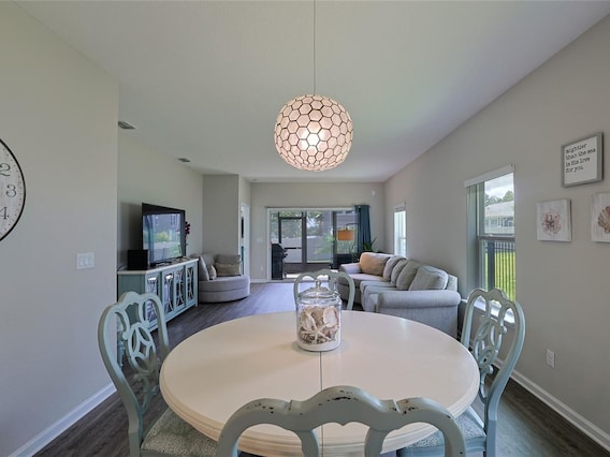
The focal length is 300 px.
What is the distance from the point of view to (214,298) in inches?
221

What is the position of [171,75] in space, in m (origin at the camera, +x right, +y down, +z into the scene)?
(-1.10, -1.26, 2.49)

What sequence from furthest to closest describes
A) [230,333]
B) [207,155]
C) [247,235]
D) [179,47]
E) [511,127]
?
[247,235] → [207,155] → [511,127] → [179,47] → [230,333]

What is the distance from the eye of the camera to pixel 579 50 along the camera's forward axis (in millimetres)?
1964

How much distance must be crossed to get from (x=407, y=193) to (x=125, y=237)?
4.87 meters

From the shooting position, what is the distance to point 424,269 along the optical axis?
390 centimetres

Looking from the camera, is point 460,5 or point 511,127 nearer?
point 460,5

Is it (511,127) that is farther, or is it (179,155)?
(179,155)

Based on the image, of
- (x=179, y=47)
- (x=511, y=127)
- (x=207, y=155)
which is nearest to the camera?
(x=179, y=47)

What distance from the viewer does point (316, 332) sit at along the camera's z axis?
1.39 metres

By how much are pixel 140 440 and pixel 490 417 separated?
146 cm

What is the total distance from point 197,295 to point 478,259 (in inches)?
176

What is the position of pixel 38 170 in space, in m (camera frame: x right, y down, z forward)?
(-1.67, -0.37, 1.91)

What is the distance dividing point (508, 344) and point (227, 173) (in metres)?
5.70

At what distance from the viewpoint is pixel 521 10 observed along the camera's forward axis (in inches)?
67.6

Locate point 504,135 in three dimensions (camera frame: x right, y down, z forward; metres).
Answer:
(1.88, -0.88, 2.81)

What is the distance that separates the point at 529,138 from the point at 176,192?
5217 millimetres

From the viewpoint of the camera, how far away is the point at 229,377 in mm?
1146

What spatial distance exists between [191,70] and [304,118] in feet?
4.77

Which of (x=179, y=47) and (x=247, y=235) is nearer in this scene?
(x=179, y=47)

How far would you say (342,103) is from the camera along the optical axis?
300 cm

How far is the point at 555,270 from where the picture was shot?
7.24 feet

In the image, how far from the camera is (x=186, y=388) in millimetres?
1067
